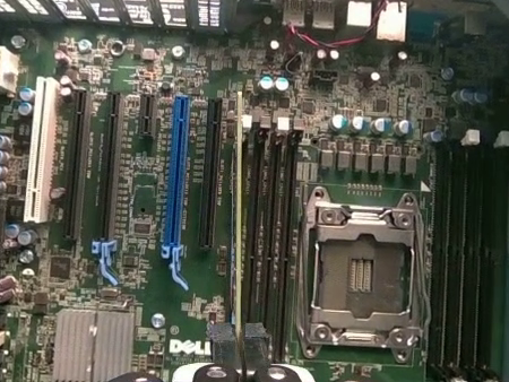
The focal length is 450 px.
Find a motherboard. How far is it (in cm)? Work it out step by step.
Location: (175, 172)
Endpoints: (7, 216), (503, 222)
Apparent size = sqrt((503 - 7)^2 + (222 - 216)^2) = 496 px
Real size: about 30.7 cm
Depth = focal length * real size / apparent size = 450 * 30.7 / 496 = 27.9 cm
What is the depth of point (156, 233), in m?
0.273
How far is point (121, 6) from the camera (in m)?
0.251
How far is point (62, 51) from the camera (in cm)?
27.5
